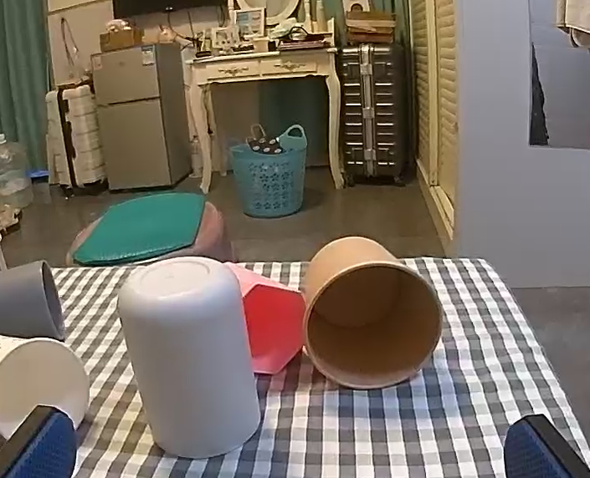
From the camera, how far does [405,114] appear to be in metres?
2.48

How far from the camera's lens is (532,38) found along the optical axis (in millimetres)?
1220

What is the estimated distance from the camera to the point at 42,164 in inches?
128.28

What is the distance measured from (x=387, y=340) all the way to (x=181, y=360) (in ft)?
0.53

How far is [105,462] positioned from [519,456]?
0.25 m

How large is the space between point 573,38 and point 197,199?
1066mm

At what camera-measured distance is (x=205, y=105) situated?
8.592ft

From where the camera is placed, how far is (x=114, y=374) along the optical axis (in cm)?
35.5

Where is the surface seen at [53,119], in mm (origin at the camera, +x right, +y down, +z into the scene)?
(-1410, -718, 2743)

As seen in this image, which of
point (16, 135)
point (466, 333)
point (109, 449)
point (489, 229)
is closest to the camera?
point (109, 449)

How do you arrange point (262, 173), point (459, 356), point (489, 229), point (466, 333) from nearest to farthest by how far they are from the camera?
point (459, 356) → point (466, 333) → point (489, 229) → point (262, 173)

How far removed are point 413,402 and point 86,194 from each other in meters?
2.94

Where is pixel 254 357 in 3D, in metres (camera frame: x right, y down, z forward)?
(-0.027, 0.079, 0.339)

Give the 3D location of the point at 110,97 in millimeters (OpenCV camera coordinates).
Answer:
(-1013, -788, 2641)

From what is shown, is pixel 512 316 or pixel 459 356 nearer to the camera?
pixel 459 356

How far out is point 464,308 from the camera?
0.41 meters

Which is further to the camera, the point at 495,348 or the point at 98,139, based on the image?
the point at 98,139

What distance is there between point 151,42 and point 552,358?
2595 millimetres

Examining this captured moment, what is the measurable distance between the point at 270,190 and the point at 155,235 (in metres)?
1.44

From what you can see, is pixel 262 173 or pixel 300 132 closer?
pixel 262 173

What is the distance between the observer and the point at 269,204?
220.9 centimetres

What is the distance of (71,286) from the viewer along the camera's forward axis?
1.662ft

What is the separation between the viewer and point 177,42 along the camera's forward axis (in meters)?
2.78
